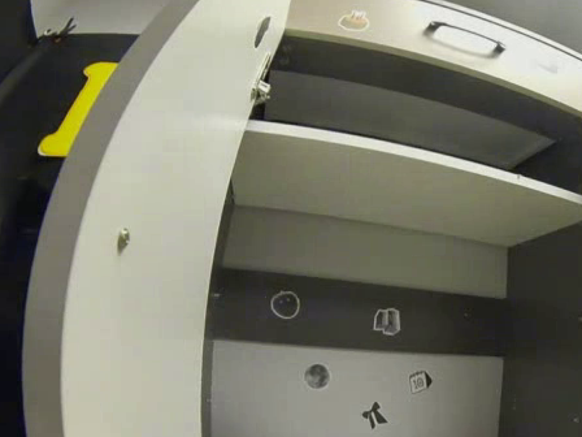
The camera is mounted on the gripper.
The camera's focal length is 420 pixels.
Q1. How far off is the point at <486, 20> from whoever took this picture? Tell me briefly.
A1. Depth: 21.8 inches.

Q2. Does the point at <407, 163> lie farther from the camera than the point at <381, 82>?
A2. Nope

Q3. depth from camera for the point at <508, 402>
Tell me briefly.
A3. About 22.2 inches from the camera.

